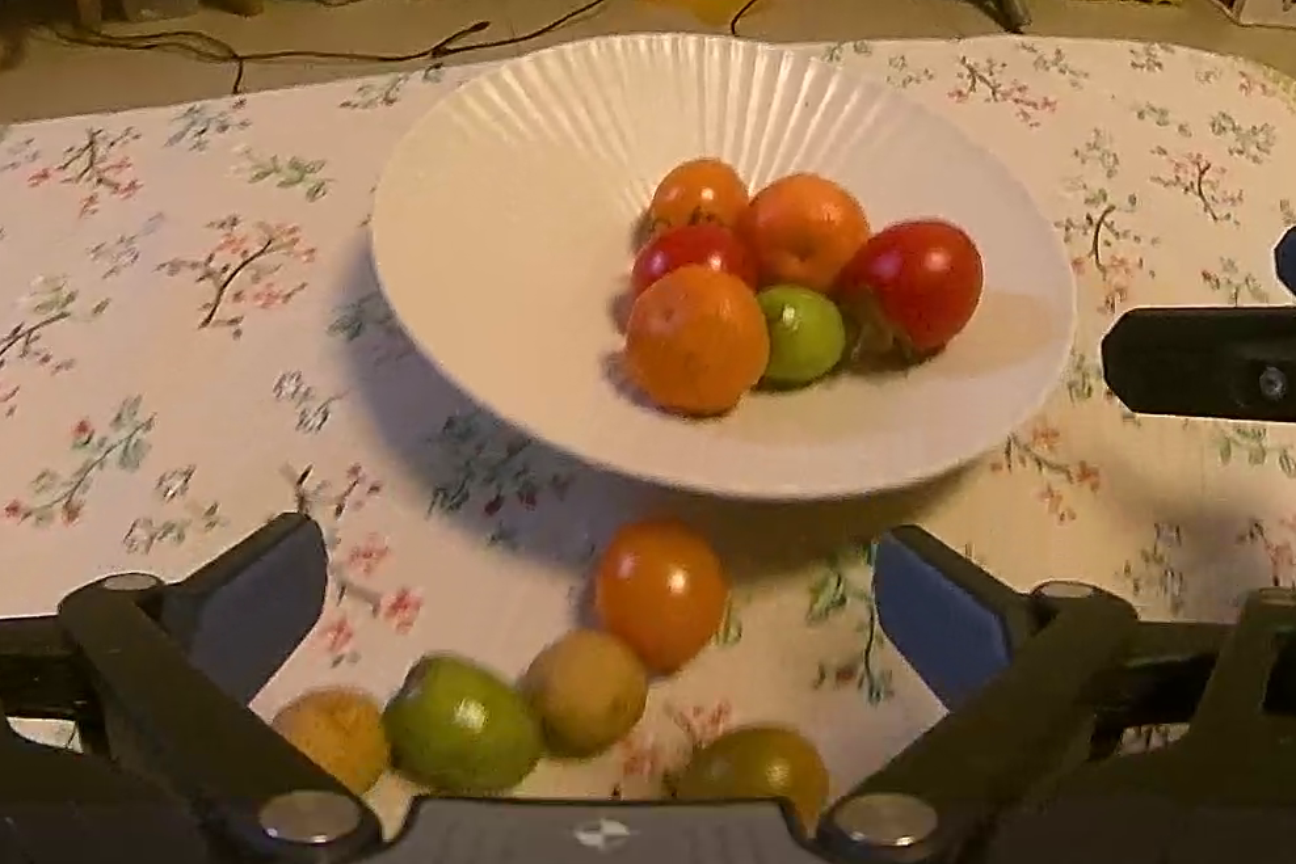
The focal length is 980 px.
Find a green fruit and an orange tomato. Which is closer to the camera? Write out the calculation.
Green fruit: pixel (802, 337), depth ≈ 25.8 cm
Orange tomato: pixel (660, 593), depth ≈ 21.4 cm
Comparison: 21.4 < 25.8
Answer: orange tomato
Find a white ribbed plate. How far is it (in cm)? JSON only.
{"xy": [500, 199], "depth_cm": 30.6}
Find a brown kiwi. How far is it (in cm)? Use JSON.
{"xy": [588, 694], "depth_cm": 19.7}
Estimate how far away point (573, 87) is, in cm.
33.9
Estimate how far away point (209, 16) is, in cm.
114.5
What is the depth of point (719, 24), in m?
1.161
